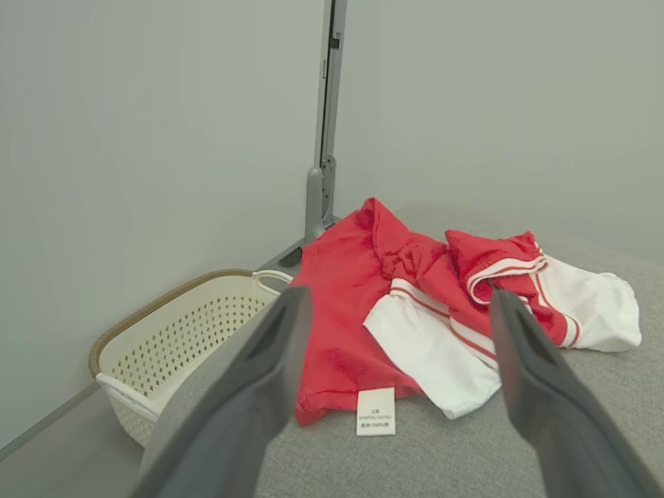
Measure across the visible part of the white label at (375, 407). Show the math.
True size ~ 3.0 cm
Opposite edges: (375, 389), (375, 435)
Size in pixels = 435 - 389 = 46 px
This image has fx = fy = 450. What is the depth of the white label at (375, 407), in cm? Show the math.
Depth = focal length * true size / size in pixels = 450 * 3.0 / 46 = 29.3 cm
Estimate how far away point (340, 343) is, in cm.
33.6
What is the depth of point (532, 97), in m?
0.846
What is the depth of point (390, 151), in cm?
101.8
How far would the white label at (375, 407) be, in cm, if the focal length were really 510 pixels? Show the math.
Depth = focal length * true size / size in pixels = 510 * 3.0 / 46 = 33.3 cm
